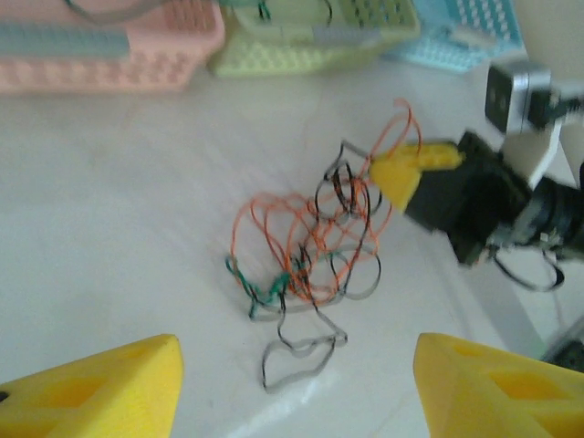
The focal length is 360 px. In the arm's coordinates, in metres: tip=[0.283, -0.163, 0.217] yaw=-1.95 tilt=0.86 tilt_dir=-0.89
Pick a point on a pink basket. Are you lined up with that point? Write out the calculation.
Pink basket: pixel (175, 36)
Spot straight below the gripper: (163, 332)
Error right in the image: about -0.023 m, ignoring height (the point only appears right of the landing spot because of the viewpoint)
Error up in the image: about 0.180 m
Image right, in the arm's axes = (cos(yaw), sin(yaw)) = (cos(-1.95), sin(-1.95)) = (-0.370, -0.929)
Image up, in the arm's axes = (-sin(yaw), cos(yaw)) = (0.929, -0.370)
Move = error right * image right + error up * image up = -0.023 * (-0.370, -0.929) + 0.180 * (0.929, -0.370) = (0.176, -0.045) m
Target = tip + move = (0.283, -0.163) + (0.176, -0.045) = (0.459, -0.208) m
Distance to move = sqrt(0.176^2 + (-0.045)^2) = 0.182 m
Lined up (within 0.02 m)? 0.182 >= 0.02, so no
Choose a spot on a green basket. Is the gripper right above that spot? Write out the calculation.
Green basket: pixel (248, 55)
Spot straight below the gripper: (163, 332)
Error right in the image: about 0.042 m
Error up in the image: about 0.224 m
Image right, in the arm's axes = (cos(yaw), sin(yaw)) = (cos(-1.95), sin(-1.95)) = (-0.370, -0.929)
Image up, in the arm's axes = (-sin(yaw), cos(yaw)) = (0.929, -0.370)
Move = error right * image right + error up * image up = 0.042 * (-0.370, -0.929) + 0.224 * (0.929, -0.370) = (0.193, -0.122) m
Target = tip + move = (0.283, -0.163) + (0.193, -0.122) = (0.476, -0.285) m
Distance to move = sqrt(0.193^2 + (-0.122)^2) = 0.228 m
Lined up (within 0.02 m)? 0.228 >= 0.02, so no
